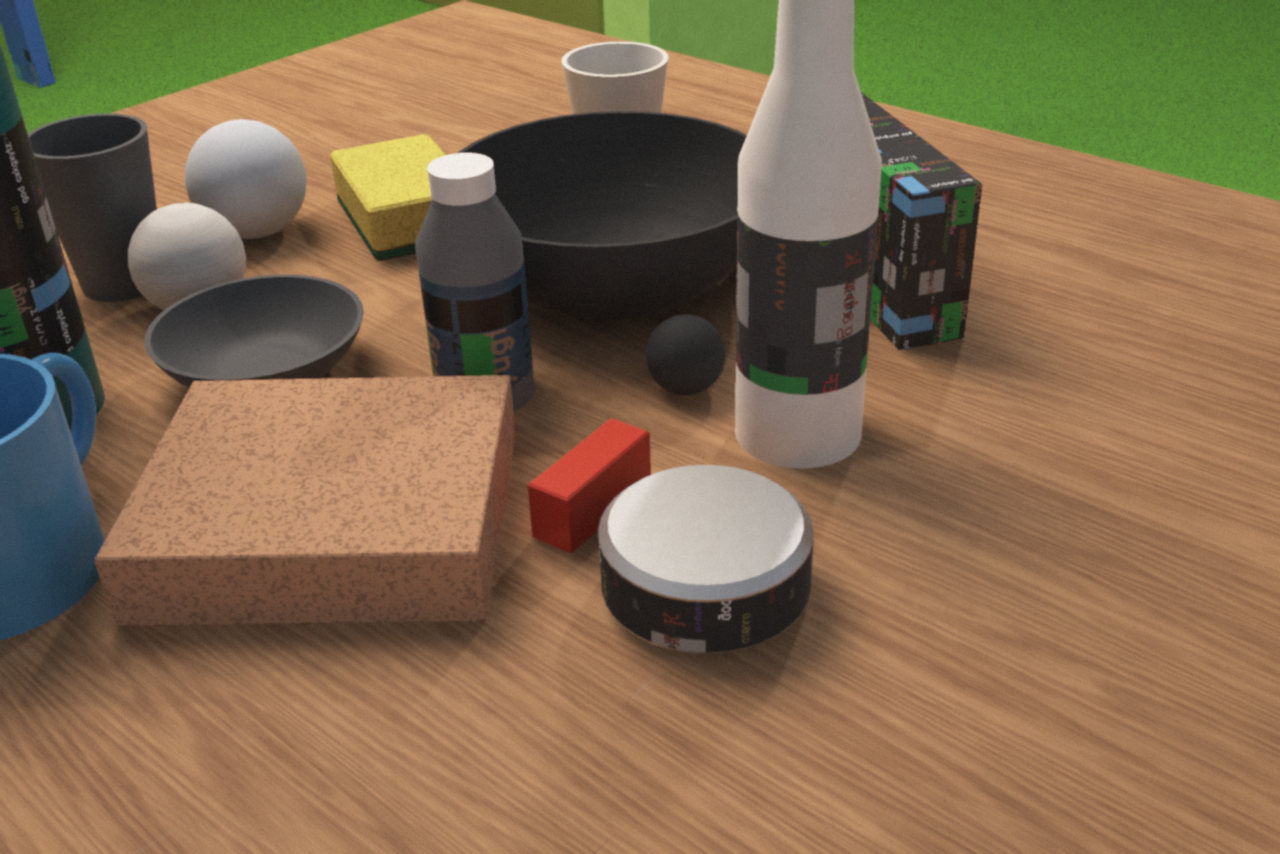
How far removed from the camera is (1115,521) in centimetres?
57.5

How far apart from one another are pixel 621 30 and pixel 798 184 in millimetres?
1484

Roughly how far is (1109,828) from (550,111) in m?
0.715

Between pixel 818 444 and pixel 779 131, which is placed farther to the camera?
pixel 818 444

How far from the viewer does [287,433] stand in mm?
587

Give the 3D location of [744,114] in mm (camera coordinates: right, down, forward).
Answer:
(78, -232, 993)

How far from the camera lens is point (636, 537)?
520 millimetres

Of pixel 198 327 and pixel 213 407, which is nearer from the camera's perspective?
pixel 213 407

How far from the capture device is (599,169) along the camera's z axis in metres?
0.818

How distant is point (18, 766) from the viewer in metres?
0.477

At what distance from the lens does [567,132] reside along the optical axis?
80.9 centimetres

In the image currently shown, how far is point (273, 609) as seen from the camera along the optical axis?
1.744 ft

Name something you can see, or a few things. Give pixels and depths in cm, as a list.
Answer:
- ball [183, 253]: 71.5 cm
- block [587, 484]: 56.0 cm

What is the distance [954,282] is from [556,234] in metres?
0.245

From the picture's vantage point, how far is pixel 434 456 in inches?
22.41

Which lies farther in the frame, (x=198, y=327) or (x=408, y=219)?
(x=408, y=219)

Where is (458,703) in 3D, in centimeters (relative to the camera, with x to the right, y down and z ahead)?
(-6.7, 10.3, 49.7)

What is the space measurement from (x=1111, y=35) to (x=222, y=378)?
2.962 meters
